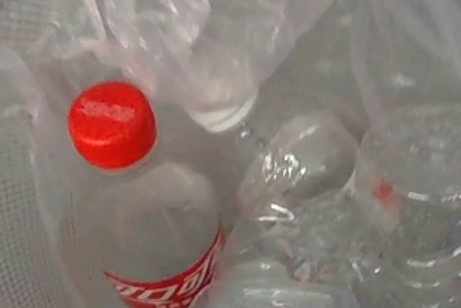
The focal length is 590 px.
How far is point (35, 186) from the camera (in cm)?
22.9
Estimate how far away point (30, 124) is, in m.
0.214
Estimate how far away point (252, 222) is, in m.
0.253
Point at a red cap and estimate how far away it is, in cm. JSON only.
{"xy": [112, 127], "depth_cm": 20.5}
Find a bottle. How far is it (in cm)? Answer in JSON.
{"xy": [146, 228], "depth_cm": 24.6}
